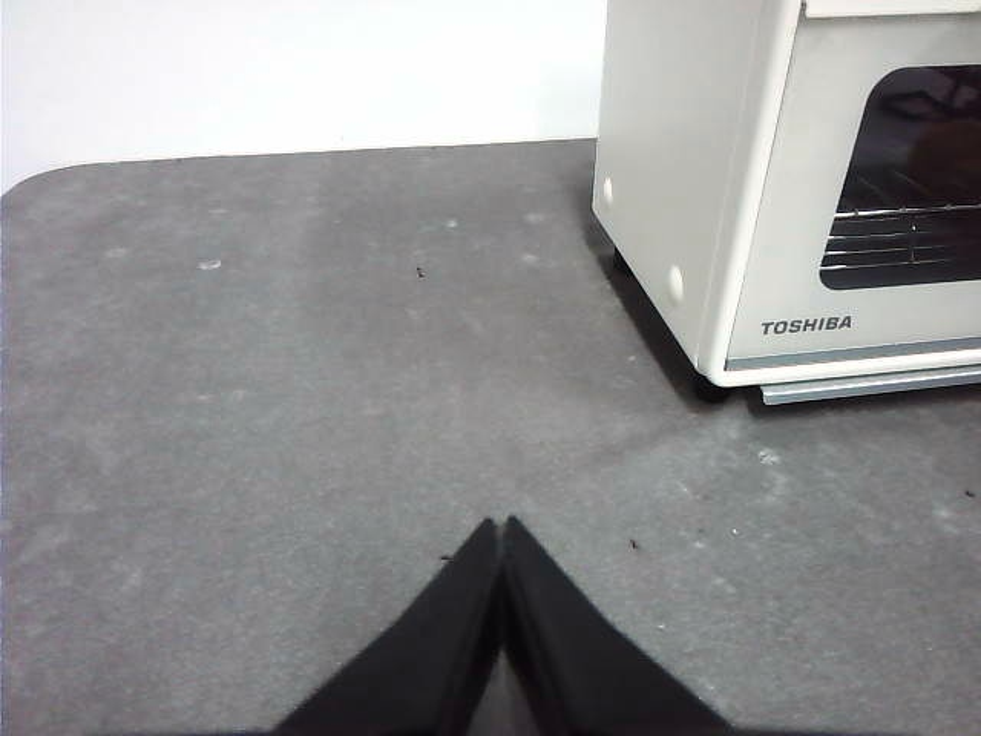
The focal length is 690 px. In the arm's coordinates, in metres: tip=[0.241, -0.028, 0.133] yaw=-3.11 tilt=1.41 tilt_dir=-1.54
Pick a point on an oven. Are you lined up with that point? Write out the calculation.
Oven: at (767, 184)
Spot straight below the gripper: below the image
Offset right in the image ≈ 0.102 m
Offset up in the image ≈ 0.175 m
Image right, in the arm's axes = (cos(yaw), sin(yaw)) = (cos(-3.11), sin(-3.11)) = (-1.000, -0.032)
Image up, in the arm's axes = (-sin(yaw), cos(yaw)) = (0.032, -1.000)
Move = offset right · image right + offset up · image up = 0.102 · (-1.000, -0.032) + 0.175 · (0.032, -1.000) = (-0.096, -0.178) m
Goal = tip + move = (0.241, -0.028) + (-0.096, -0.178) = (0.145, -0.206) m
Length of the move = √((-0.096)² + (-0.178)²) = 0.202 m
Lined up (within 0.02 m)? 0.202 ≥ 0.02, so no
